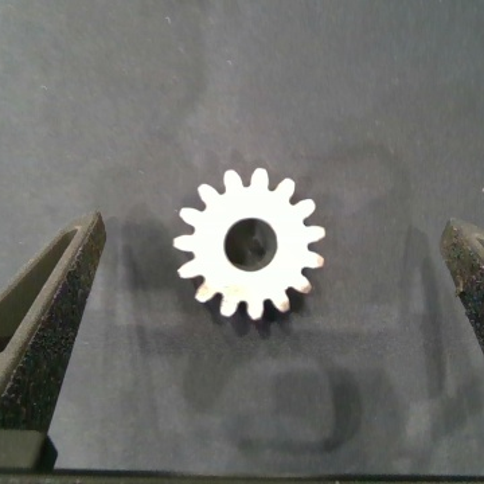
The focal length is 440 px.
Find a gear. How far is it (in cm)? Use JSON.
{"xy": [250, 241], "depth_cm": 14.4}
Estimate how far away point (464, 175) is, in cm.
15.0
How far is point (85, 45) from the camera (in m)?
0.138
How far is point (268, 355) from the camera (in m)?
0.148
